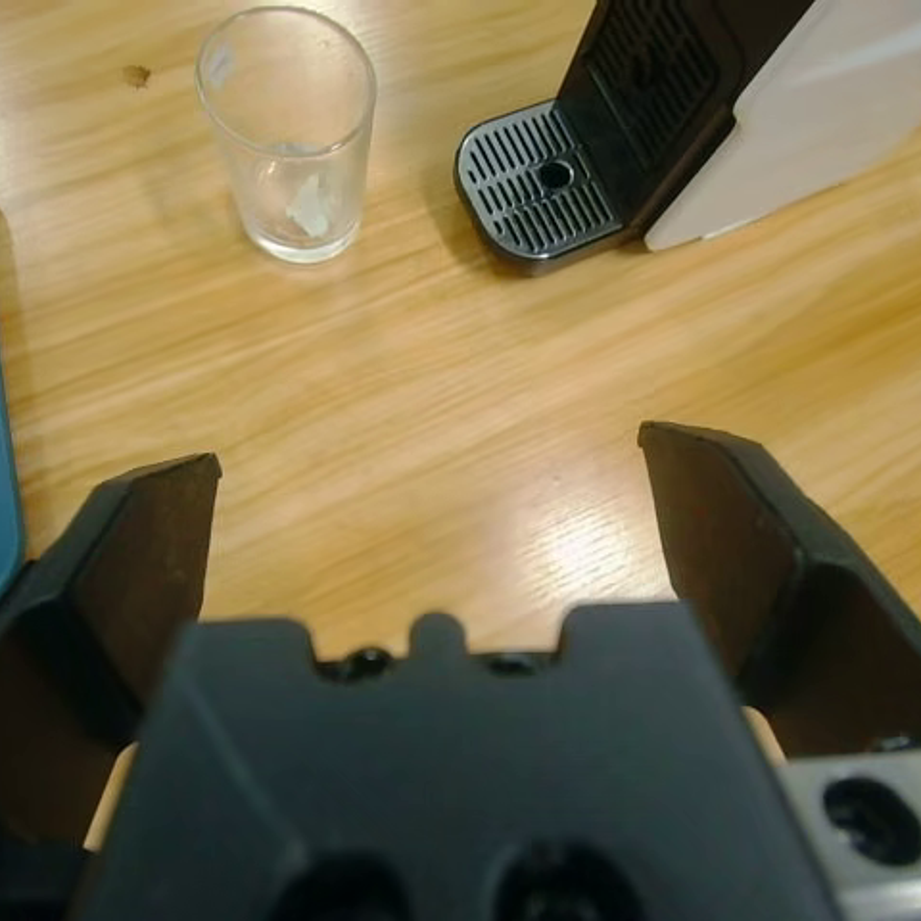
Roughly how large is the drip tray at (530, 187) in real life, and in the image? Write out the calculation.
Real span ≈ 8.2 cm
Edge pixels: (497, 120), (564, 254)
Span in pixels = sqrt((564 - 497)^2 + (254 - 120)^2) = 150 px
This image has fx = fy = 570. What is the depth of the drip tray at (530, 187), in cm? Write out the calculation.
Distance = focal length * real span / span in pixels = 570 * 8.2 / 150 = 31.2 cm
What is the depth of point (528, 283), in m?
0.325
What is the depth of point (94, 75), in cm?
30.6
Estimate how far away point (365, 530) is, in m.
0.291
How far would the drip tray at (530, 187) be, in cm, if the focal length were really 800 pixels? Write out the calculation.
Distance = focal length * real span / span in pixels = 800 * 8.2 / 150 = 43.7 cm
